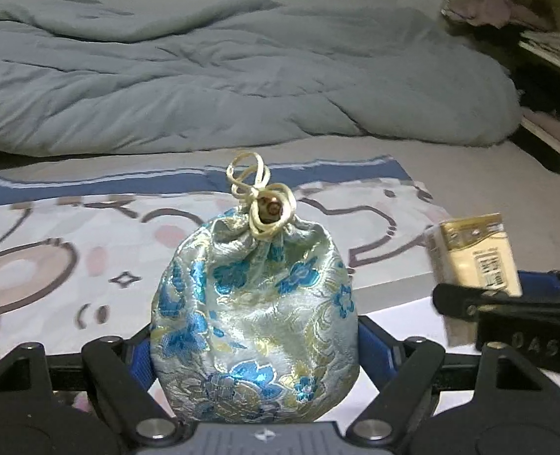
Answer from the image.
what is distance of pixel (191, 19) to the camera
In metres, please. about 0.881 m
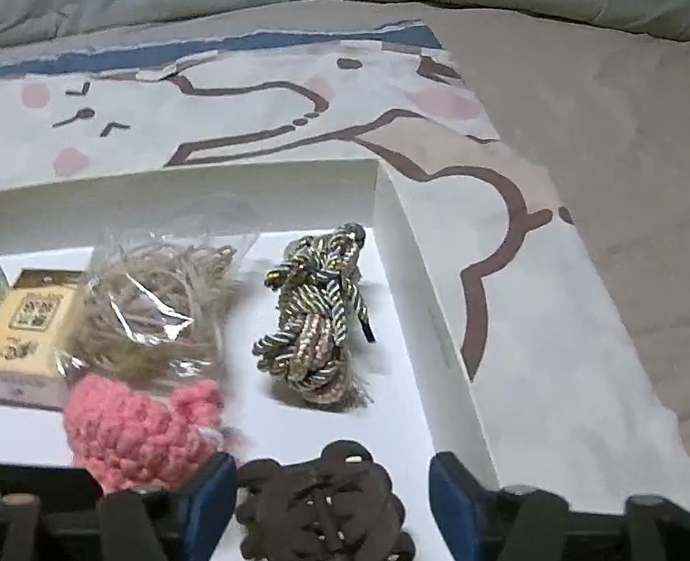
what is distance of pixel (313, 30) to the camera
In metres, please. about 0.633 m
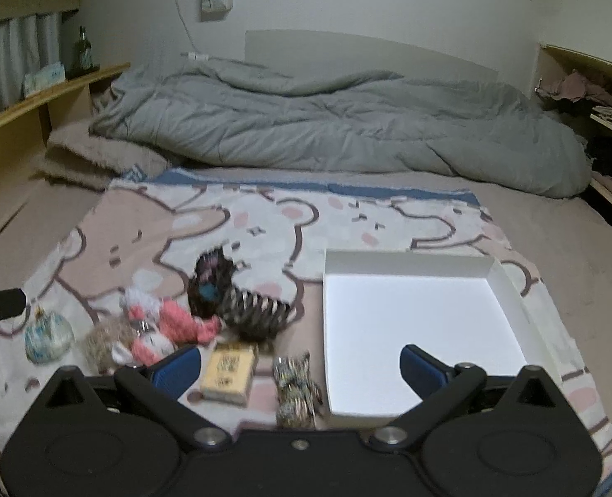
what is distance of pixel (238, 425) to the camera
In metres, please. about 0.296 m
